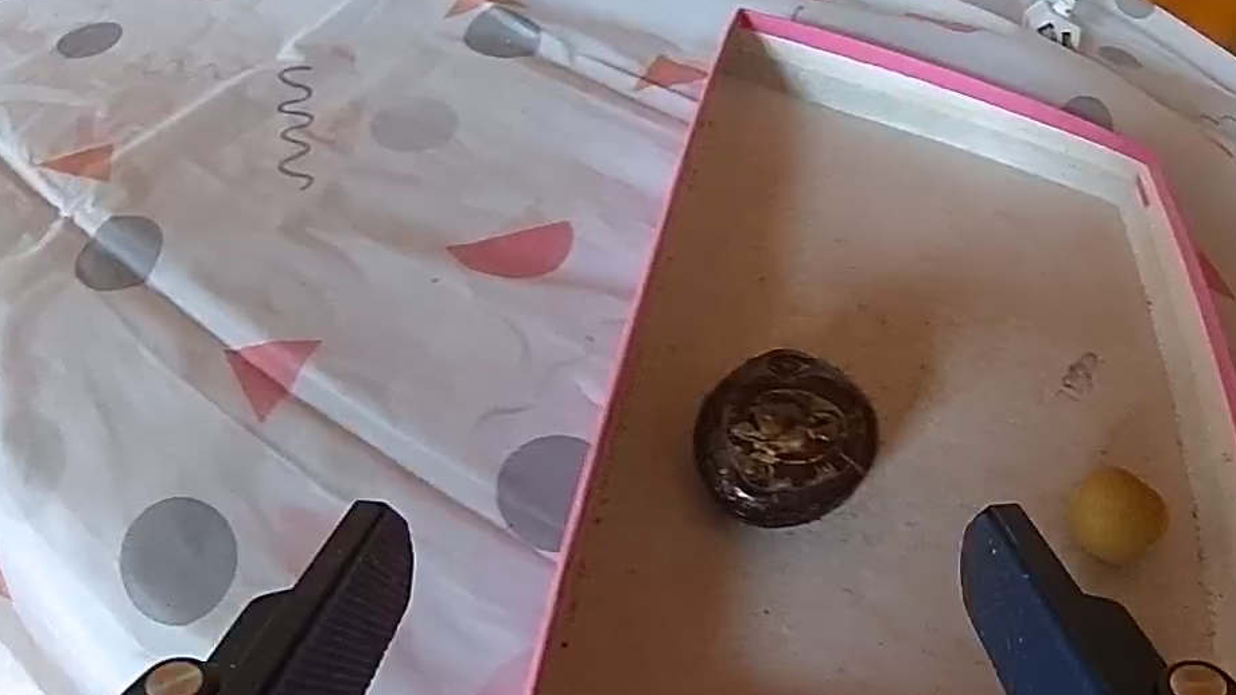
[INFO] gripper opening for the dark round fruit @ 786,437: 43 millimetres.
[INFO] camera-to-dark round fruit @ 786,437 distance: 184 millimetres.
